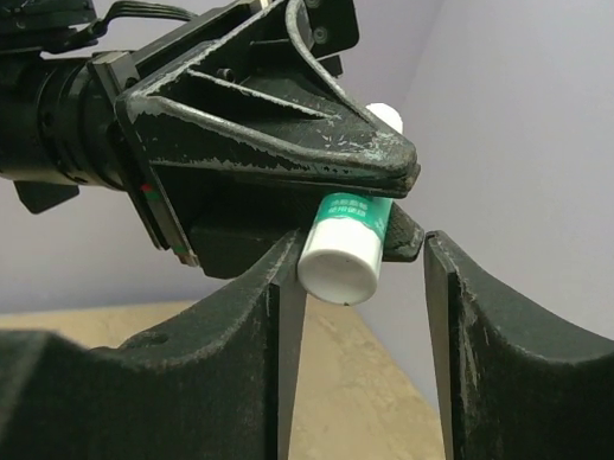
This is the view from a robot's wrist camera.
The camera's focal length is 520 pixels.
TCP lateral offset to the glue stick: Left by 0.005 meters.
